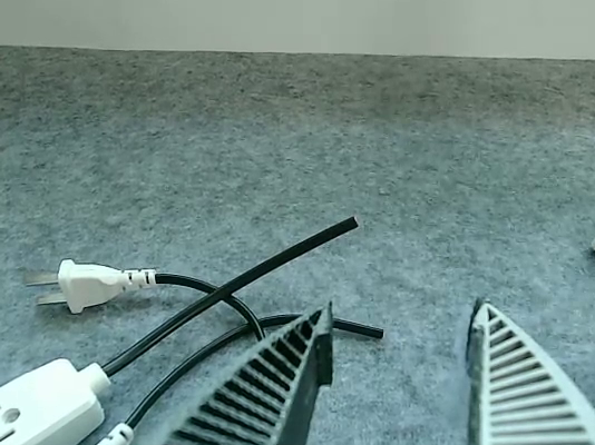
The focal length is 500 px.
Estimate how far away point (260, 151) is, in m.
0.335
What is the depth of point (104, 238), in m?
0.269
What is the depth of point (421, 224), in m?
0.298
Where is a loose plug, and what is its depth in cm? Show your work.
Position in the image: (94, 284)
Edge pixels: (88, 307), (93, 263)
Apparent size = sqrt((93 - 88)^2 + (307 - 263)^2) = 44 px
Physical size: about 2.0 cm
Depth = focal length * physical size / apparent size = 500 * 2.0 / 44 = 22.7 cm
